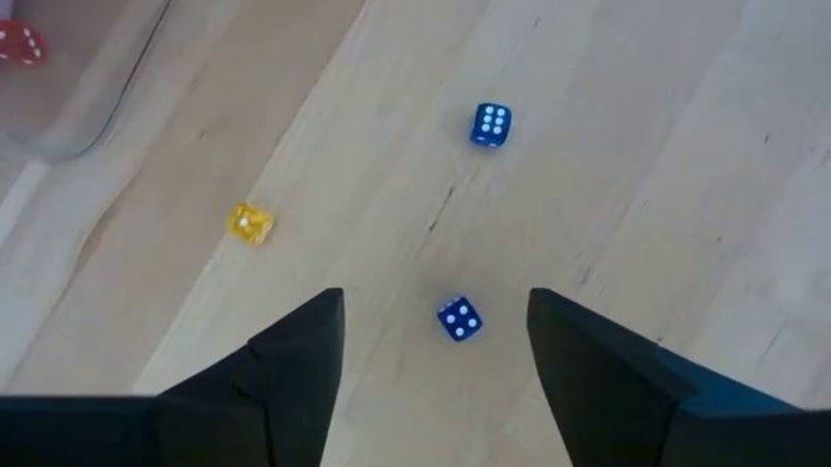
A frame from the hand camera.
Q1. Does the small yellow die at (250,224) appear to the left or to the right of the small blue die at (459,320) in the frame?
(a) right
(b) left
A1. (b)

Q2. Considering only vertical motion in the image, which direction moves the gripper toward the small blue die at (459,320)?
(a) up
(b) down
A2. (b)

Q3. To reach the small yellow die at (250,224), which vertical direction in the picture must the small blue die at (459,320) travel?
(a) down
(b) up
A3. (b)

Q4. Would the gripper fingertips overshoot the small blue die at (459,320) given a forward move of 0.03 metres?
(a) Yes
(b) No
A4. (b)

